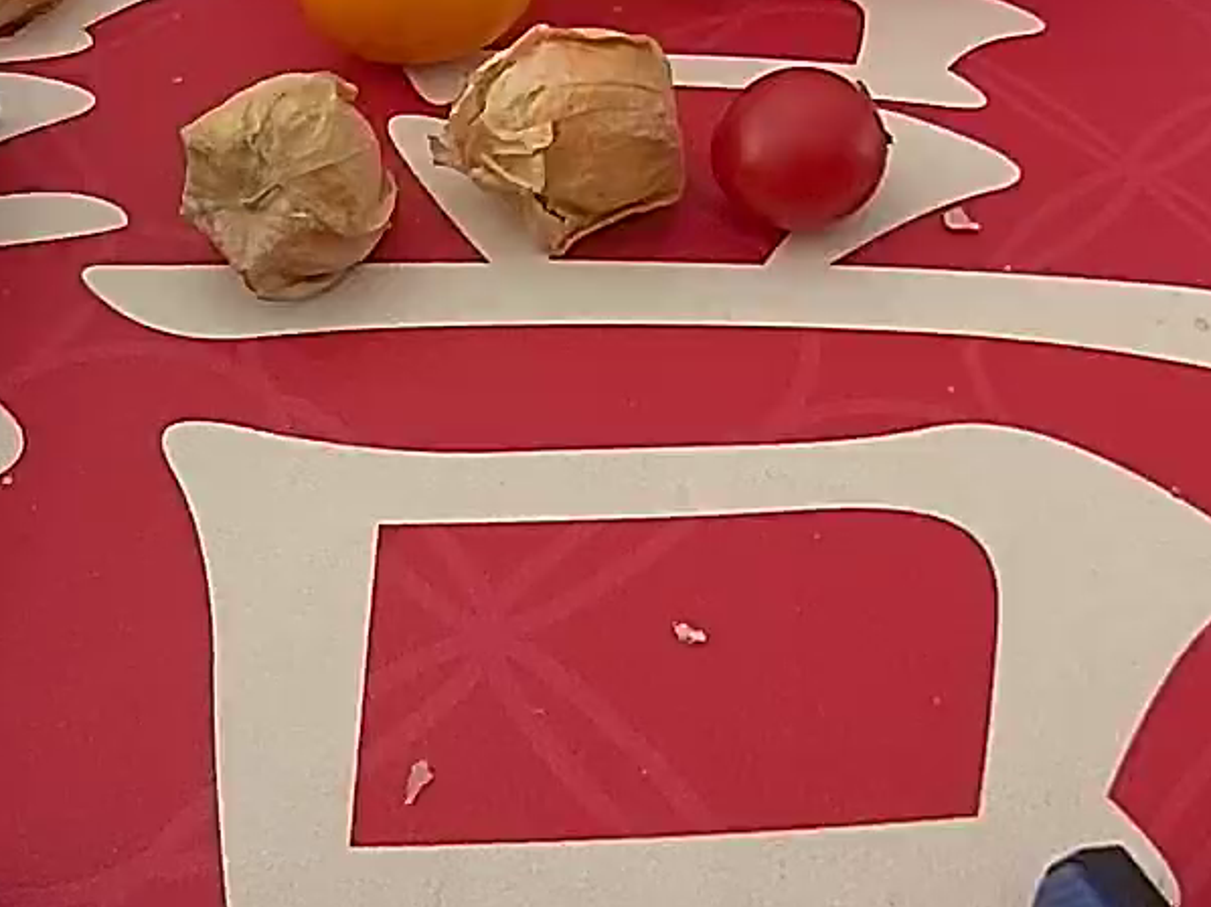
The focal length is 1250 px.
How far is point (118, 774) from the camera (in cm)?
12.0
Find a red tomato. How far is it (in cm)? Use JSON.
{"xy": [796, 148], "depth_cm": 15.4}
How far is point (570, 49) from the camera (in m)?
0.150
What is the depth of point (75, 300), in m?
0.159
